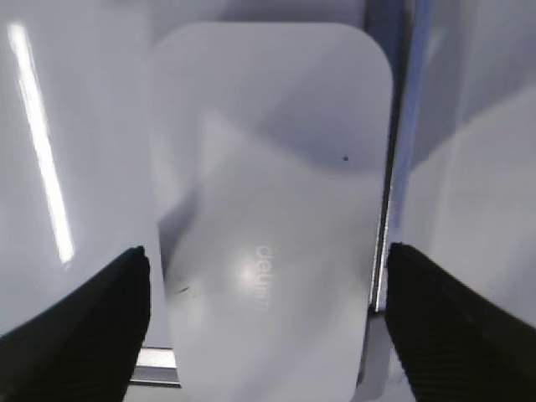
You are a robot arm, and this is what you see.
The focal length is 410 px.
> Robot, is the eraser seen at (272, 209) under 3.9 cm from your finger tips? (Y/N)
Y
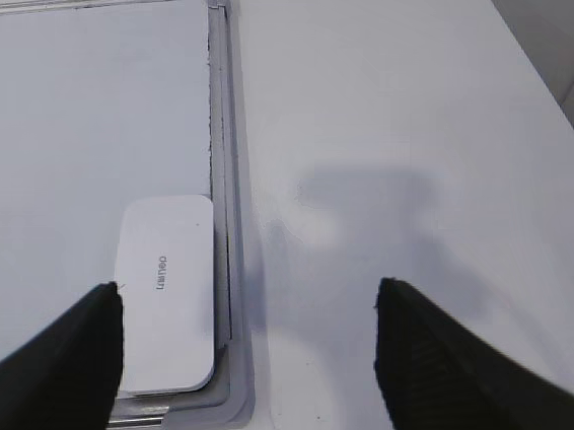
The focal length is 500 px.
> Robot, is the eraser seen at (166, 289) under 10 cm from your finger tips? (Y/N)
N
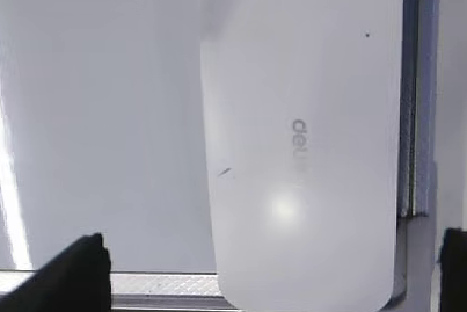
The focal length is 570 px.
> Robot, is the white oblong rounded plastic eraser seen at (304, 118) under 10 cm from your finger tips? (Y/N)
Y
